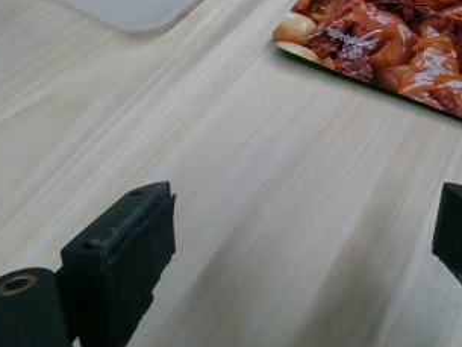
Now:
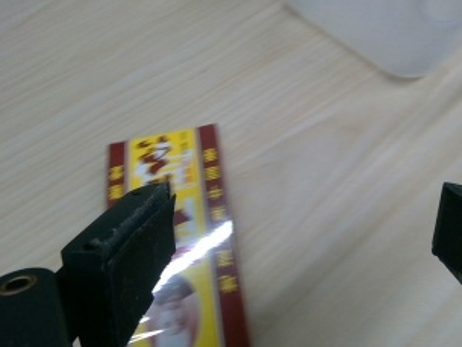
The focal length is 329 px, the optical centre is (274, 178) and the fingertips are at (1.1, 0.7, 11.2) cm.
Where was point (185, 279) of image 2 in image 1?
out of view
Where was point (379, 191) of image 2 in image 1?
[103, 176]
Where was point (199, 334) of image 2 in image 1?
out of view
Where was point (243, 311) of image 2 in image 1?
out of view
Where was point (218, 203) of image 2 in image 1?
out of view
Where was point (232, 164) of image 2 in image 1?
out of view
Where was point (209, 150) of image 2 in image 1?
out of view
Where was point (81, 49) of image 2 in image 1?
out of view
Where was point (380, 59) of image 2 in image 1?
[118, 16]
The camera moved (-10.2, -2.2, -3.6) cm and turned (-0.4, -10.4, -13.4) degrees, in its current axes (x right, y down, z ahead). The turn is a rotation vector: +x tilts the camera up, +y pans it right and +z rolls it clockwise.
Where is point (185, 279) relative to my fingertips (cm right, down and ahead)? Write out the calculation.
Match in image 1: out of view, so can't triangulate
Depth by eye ≈ 14.0 cm
Right of the camera = (x - centre x) * depth / focal length = (185 - 274) * 14.0 / 329 = -3.8 cm
Down from the camera = (y - centre y) * depth / focal length = (279 - 178) * 14.0 / 329 = 4.3 cm
From the fingertips = (right, down, depth) - fingertips = (-3.8, 4.3, 14.0) - (1.1, 0.7, 11.2) = (-4.9, 3.6, 2.8) cm
Between the fingers? no
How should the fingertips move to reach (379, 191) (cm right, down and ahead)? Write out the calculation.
Match in image 1: (103, 176)
Lens distortion: small
Without the rotation = (103, 176) rotated by (0.4, 10.4, 13.4) degrees = (177, 144)
Disparity in x = 177 - 379 = -202 px
Pixels from centre = 177 - 274 = -97 px
Depth = (focal length * move right - pixels from centre * move ahead) / disparity = (329 * (-10.2) - (-97) * (-3.6)) / (-202) = (-3355.8 - 349.2) / (-202) = -3705 / (-202) = 18.3 cm
Right of the camera = (x - centre x) * depth / focal length = (379 - 274) * 18.3 / 329 = 5.8 cm
Down from the camera = (y - centre y) * depth / focal length = (191 - 178) * 18.3 / 329 = 0.7 cm
From the fingertips = (right, down, depth) - fingertips = (5.8, 0.7, 18.3) - (1.1, 0.7, 11.2) = (4.7, 0.0, 7.1) cm
Between the fingers? no
